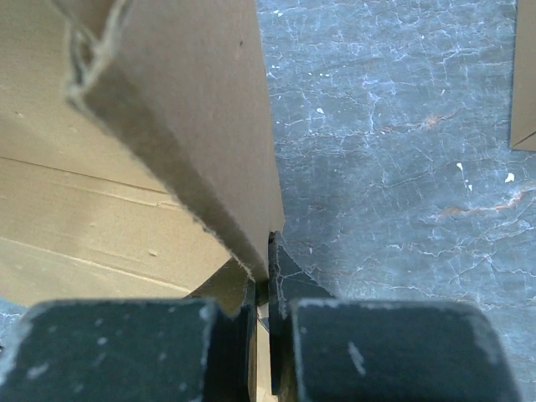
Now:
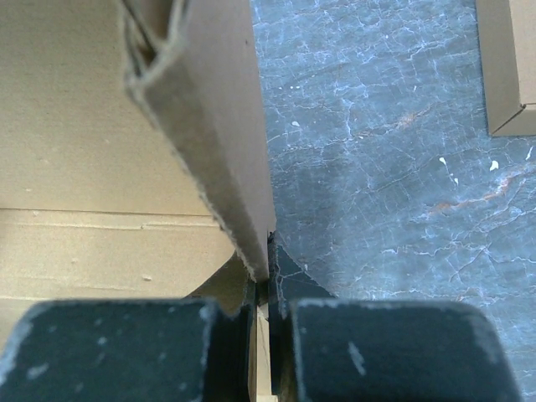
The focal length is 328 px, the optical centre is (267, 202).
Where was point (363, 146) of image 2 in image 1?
[383, 141]
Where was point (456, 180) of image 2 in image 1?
[470, 187]
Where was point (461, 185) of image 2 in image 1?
[474, 192]
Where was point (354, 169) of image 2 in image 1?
[371, 163]
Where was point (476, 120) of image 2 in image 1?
[499, 131]
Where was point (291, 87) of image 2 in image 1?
[321, 74]
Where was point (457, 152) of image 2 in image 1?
[475, 159]
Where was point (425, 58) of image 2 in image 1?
[457, 63]
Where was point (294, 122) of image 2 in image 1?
[318, 109]
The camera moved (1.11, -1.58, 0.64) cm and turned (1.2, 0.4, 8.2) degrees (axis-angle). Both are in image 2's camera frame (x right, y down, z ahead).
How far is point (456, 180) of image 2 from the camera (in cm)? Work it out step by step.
Match in image 1: (470, 187)
Lens distortion: small
Without the rotation = (470, 187) rotated by (-1.2, -0.4, -8.2) degrees = (463, 165)
Parallax in y = 165 - 180 = -15 px
Pixels from centre = 165 - 202 = -37 px
Depth = (focal length · move down - pixels from centre · move ahead) / parallax = (328 · (-1.58) - (-37) · 0.64) / (-15) = (-518.24 - (-23.68)) / (-15) = -494.56 / (-15) = 33.0 cm
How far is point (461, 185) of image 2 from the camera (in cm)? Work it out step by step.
Match in image 1: (474, 192)
Lens distortion: small
Without the rotation = (474, 192) rotated by (-1.2, -0.4, -8.2) degrees = (468, 170)
Parallax in y = 170 - 185 = -15 px
Pixels from centre = 170 - 202 = -32 px
Depth = (focal length · move down - pixels from centre · move ahead) / parallax = (328 · (-1.58) - (-32) · 0.64) / (-15) = (-518.24 - (-20.48)) / (-15) = -497.76 / (-15) = 33.2 cm
